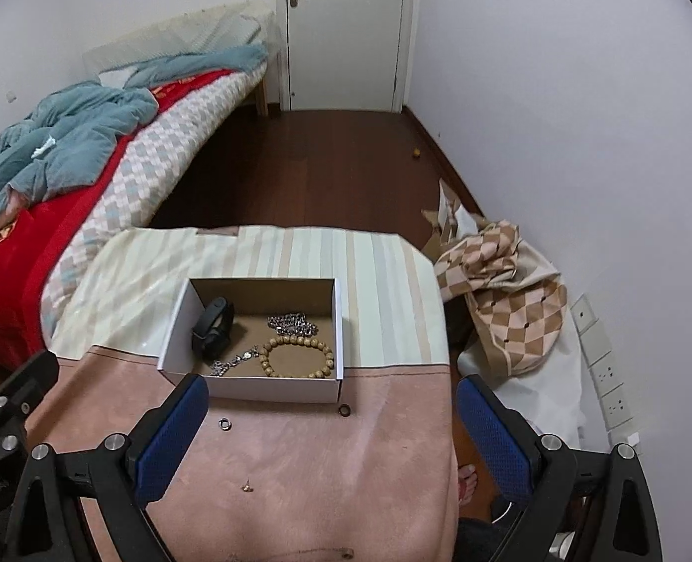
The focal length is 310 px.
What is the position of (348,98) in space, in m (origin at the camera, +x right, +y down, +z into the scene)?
(0.035, -1.387, 2.036)

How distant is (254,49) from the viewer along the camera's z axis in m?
1.40

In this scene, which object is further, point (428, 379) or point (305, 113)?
point (305, 113)

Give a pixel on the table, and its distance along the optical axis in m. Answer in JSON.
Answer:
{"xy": [309, 489], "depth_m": 0.250}

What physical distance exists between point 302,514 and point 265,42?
7.317ft

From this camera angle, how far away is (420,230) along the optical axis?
120.6 centimetres

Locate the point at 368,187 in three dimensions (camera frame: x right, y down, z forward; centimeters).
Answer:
(10.5, -43.2, 137.9)

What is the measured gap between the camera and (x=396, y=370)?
1.119 feet

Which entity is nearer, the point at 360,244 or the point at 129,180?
the point at 360,244

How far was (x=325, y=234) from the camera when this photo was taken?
485 millimetres

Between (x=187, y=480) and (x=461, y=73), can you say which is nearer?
(x=187, y=480)

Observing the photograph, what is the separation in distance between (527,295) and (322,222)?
803 millimetres

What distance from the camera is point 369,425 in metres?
0.30

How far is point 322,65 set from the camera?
180.7 cm

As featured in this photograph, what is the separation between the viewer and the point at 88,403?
266 millimetres

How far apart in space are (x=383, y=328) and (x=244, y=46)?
1.92 meters

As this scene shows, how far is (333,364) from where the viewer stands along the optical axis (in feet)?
1.11

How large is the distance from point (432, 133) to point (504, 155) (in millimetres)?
810
